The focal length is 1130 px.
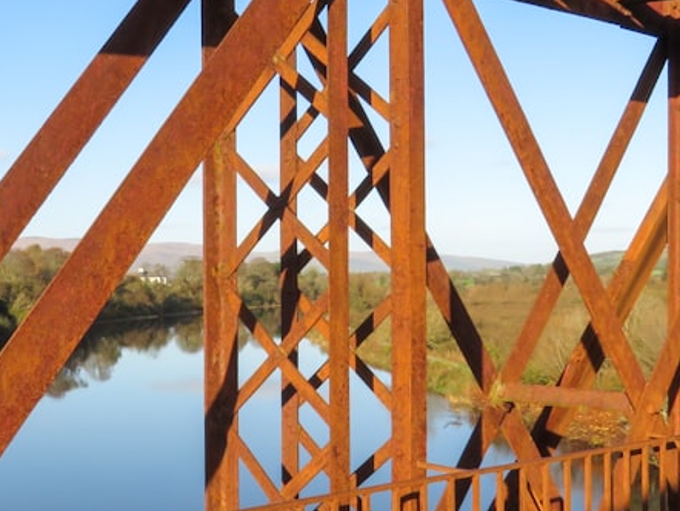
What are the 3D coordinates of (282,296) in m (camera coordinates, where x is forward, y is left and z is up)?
(4.97, 0.26, -0.18)

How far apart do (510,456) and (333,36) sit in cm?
1885

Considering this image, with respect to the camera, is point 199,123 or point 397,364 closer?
point 199,123

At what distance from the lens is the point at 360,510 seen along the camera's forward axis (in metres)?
4.11

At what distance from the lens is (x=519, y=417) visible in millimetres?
5198

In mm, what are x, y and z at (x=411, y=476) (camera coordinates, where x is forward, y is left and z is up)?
(4116, -260, -809)

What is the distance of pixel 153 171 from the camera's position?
11.0 feet

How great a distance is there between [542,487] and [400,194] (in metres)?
1.52

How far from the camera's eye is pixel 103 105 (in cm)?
402

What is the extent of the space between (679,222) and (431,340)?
1299 inches

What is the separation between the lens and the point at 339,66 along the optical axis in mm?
4161

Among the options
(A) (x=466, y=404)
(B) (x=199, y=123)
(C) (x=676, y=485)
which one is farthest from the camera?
(A) (x=466, y=404)

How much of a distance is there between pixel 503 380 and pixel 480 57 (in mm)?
1696

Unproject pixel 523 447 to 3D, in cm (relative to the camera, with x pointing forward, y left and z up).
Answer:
(528, -86, -90)

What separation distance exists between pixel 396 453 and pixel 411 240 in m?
0.79

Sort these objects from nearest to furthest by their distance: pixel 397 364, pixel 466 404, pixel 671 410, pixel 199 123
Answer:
pixel 199 123 → pixel 397 364 → pixel 671 410 → pixel 466 404

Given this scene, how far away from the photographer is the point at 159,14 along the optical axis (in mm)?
4313

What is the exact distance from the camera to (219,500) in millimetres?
4871

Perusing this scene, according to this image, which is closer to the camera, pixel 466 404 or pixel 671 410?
pixel 671 410

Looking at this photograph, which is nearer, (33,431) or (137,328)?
(33,431)

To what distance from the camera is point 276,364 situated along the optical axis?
178 inches

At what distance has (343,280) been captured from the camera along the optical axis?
4.06m

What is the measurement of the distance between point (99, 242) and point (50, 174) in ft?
2.45
